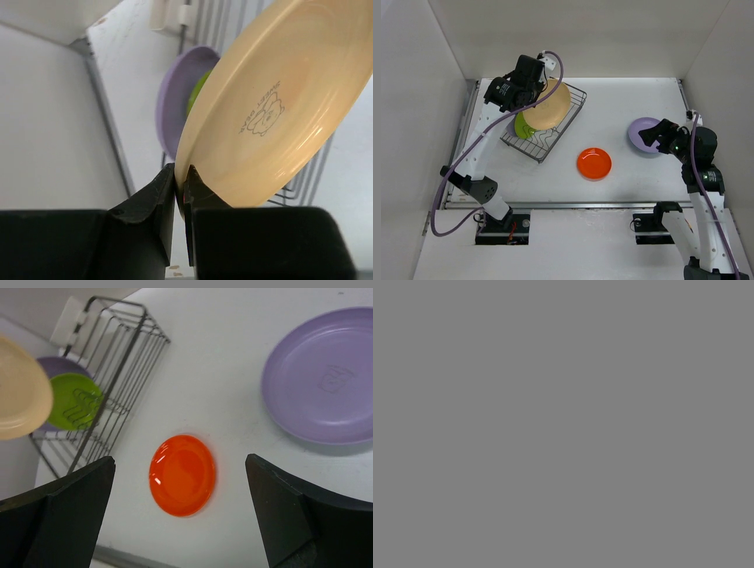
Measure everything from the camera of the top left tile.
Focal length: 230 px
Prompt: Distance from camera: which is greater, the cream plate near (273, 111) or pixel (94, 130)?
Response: Pixel (94, 130) is further.

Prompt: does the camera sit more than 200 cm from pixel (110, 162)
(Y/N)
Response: N.

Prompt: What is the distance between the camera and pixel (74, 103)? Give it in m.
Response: Pixel (74, 103) sits about 0.63 m away.

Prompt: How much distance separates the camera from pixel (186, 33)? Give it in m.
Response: Somewhere near 0.38 m.

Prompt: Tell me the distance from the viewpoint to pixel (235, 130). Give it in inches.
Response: Depth: 6 in.

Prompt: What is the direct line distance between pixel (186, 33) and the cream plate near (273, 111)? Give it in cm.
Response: About 27 cm, straight-line.

